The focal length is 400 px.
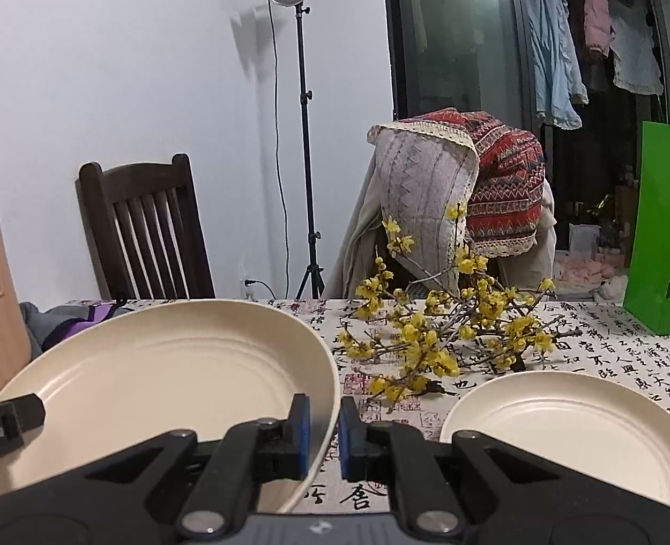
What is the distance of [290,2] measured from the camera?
1.27m

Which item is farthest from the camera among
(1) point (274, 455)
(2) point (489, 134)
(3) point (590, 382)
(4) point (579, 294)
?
(4) point (579, 294)

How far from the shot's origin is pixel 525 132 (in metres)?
1.03

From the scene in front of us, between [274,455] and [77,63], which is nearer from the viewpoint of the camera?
[274,455]

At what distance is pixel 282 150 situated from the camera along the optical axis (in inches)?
64.98

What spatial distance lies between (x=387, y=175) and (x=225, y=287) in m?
0.70

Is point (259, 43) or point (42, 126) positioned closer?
point (42, 126)

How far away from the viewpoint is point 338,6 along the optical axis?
5.022 ft

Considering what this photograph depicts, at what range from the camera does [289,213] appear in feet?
5.67

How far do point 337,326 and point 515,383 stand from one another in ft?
0.75

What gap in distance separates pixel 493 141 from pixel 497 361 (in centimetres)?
71.6

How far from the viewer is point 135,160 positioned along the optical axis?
826 mm

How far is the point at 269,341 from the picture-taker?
201 millimetres

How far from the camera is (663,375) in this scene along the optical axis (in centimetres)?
30.8

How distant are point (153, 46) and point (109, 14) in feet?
0.65

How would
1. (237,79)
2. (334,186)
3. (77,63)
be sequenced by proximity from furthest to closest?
(334,186) → (237,79) → (77,63)

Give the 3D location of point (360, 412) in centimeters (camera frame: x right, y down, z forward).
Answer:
(2.1, 11.2, 30.6)

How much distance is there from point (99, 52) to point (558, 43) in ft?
8.26

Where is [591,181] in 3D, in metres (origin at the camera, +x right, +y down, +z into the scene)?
(2.419, -0.914, 3.146)

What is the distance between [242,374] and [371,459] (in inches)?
4.58

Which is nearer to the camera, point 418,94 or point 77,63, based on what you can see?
point 77,63

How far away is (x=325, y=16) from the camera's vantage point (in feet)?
5.05

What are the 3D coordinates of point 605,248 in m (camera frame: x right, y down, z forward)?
(2.617, -0.298, 3.222)
